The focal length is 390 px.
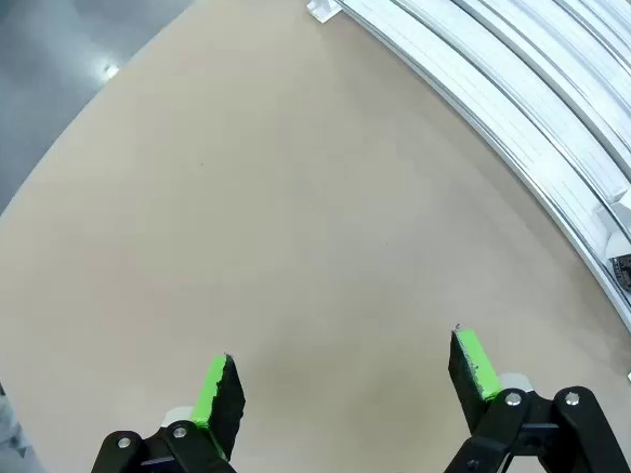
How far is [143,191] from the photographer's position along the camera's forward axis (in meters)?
0.284

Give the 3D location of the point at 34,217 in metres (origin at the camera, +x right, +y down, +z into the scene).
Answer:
(-0.272, -0.019, 0.310)

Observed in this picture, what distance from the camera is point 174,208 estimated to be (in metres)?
0.276

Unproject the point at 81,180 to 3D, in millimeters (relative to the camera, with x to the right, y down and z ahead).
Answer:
(-205, -50, 300)

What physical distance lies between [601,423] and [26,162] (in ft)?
6.775

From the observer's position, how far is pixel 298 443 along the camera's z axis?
0.241 meters

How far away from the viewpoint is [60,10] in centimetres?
160.8

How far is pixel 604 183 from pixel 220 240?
27.0cm

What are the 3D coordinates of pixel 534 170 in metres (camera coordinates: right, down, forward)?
(0.141, -0.042, 0.223)

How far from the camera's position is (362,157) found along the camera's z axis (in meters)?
0.253

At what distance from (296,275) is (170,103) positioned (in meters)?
0.172

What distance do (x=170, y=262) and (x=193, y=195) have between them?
52mm

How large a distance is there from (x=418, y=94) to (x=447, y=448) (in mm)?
238

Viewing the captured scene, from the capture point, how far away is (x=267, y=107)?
270 millimetres

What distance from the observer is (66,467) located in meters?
0.277

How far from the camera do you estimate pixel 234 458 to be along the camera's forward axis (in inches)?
9.78

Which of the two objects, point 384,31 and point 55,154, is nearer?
point 384,31

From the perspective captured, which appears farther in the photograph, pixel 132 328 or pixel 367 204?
pixel 132 328

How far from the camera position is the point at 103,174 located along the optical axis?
0.295 metres

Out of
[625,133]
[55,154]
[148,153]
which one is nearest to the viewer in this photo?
[625,133]

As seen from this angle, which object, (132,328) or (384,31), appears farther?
(132,328)

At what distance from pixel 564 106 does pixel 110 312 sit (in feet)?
1.221

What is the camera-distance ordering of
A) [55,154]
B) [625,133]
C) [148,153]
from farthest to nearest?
[55,154]
[148,153]
[625,133]
